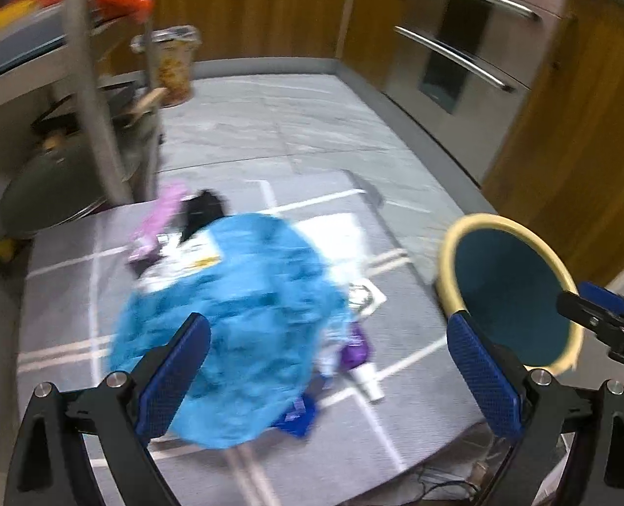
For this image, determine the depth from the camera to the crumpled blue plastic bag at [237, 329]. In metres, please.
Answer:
0.171 metres
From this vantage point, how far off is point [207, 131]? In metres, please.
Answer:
0.897 metres
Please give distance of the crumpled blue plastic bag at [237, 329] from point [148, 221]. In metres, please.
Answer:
0.206 metres
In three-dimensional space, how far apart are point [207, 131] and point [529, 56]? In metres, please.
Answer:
0.966 metres
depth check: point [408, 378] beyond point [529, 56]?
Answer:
nope
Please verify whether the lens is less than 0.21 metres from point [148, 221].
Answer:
nope
